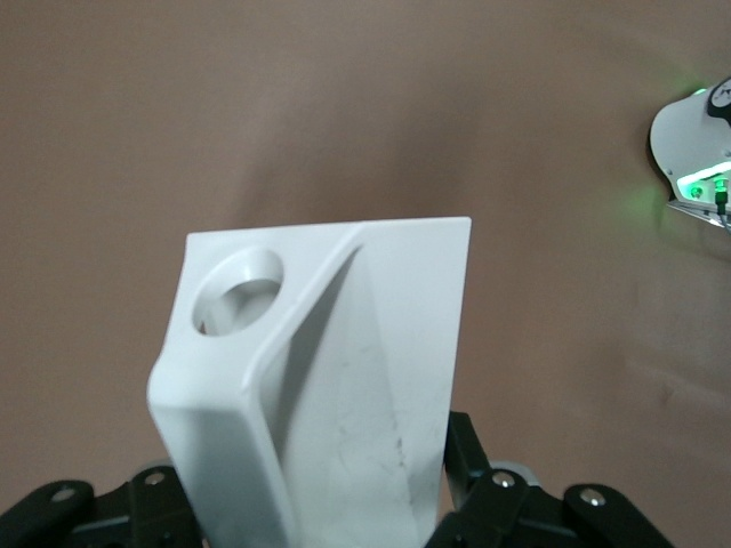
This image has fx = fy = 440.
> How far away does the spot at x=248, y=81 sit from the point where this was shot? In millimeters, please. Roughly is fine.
577
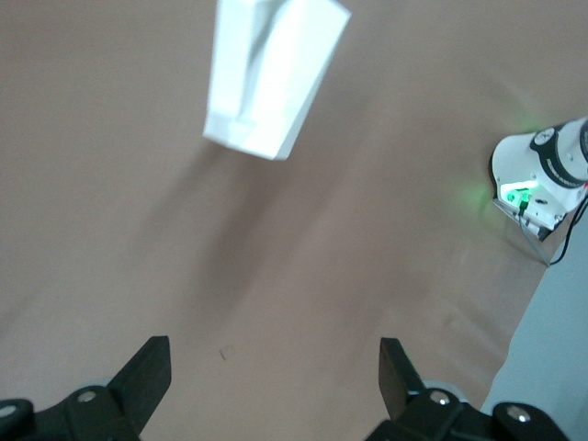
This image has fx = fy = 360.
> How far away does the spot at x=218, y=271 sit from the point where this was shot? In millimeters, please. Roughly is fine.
626
